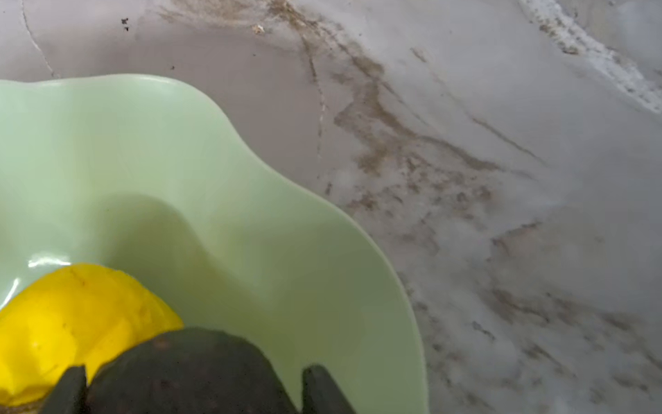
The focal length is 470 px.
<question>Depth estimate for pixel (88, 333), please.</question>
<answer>0.114m</answer>
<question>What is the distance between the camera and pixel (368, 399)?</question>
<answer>0.137m</answer>
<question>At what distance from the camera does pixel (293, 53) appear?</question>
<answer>0.200m</answer>
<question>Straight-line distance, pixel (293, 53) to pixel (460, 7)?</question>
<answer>0.070m</answer>
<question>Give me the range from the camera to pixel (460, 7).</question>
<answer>0.208m</answer>
